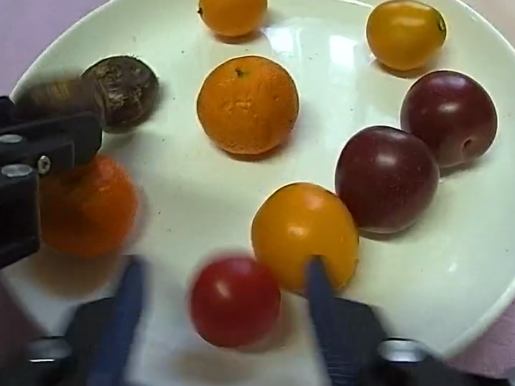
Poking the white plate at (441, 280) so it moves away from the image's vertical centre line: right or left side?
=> left
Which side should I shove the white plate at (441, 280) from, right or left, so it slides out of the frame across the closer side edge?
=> left
